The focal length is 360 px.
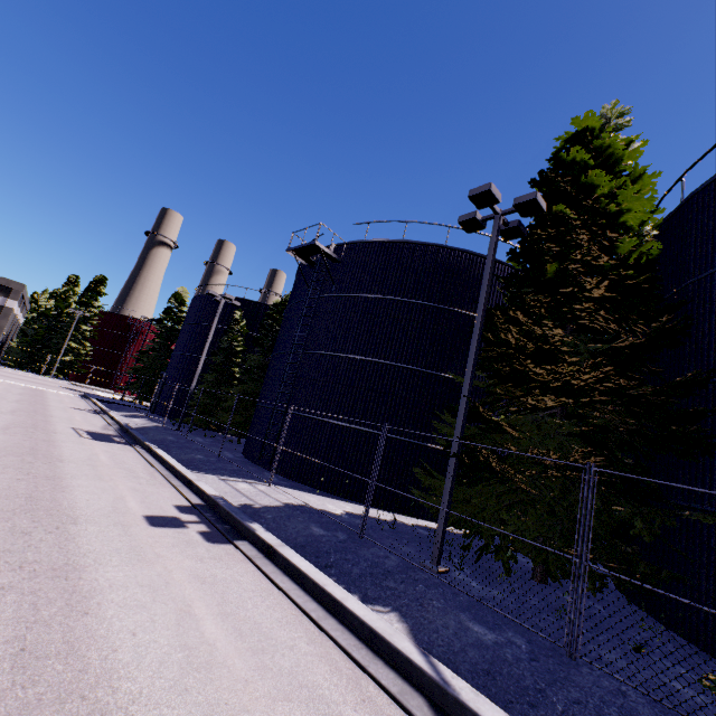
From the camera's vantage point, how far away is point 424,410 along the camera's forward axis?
15.5m

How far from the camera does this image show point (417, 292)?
16703 millimetres

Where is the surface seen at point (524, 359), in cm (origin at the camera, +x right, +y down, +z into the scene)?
(438, 4, 944)

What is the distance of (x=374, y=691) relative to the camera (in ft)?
13.4

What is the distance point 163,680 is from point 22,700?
1080mm

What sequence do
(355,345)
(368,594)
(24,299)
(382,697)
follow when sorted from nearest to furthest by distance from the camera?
(382,697)
(368,594)
(355,345)
(24,299)

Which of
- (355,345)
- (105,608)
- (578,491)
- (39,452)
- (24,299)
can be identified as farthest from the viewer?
(24,299)

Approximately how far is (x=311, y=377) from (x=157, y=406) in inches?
938

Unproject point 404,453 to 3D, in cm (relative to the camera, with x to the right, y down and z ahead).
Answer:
(196, 403, 1509)

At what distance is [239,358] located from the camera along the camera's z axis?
94.1 feet

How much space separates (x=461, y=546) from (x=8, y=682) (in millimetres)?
10885

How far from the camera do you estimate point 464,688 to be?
409 centimetres

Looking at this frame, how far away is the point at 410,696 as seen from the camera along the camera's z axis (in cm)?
407

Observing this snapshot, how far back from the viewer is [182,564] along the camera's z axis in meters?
5.98

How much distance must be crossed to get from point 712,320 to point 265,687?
12.5 m

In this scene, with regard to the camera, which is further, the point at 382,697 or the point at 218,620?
the point at 218,620

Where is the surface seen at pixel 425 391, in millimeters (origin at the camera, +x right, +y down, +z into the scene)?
(2957, 1442, 15641)

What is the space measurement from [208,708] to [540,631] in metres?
5.62

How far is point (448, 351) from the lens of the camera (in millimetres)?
16000

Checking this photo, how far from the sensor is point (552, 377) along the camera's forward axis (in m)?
8.32

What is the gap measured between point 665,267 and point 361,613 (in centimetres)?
1374

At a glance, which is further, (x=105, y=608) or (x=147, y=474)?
(x=147, y=474)
